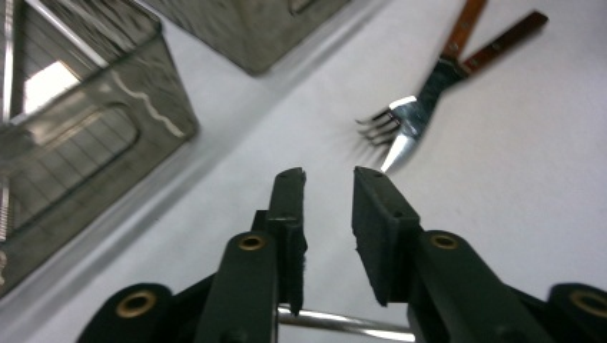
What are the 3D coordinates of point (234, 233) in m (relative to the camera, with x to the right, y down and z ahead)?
(-0.038, 0.034, 0.171)

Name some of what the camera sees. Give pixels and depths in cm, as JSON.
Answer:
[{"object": "spoon handle", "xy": [344, 325], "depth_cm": 15.2}]

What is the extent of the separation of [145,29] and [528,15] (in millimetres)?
277

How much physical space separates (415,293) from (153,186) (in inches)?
6.24

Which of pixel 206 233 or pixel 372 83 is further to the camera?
pixel 372 83

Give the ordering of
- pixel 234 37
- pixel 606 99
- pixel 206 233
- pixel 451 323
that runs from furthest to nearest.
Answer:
pixel 606 99
pixel 234 37
pixel 206 233
pixel 451 323

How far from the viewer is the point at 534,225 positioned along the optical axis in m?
0.177

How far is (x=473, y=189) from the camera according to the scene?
0.187m

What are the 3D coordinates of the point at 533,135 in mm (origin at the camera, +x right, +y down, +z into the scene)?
(153, -25, 205)

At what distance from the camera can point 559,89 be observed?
0.224m

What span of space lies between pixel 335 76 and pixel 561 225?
6.58 inches

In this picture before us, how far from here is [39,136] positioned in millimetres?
117

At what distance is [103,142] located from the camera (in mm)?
191

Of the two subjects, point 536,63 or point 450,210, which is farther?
point 536,63

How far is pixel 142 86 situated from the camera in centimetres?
14.0

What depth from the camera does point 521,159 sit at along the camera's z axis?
197 millimetres

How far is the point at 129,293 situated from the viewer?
60 mm

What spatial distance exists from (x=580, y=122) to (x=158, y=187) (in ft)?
0.918
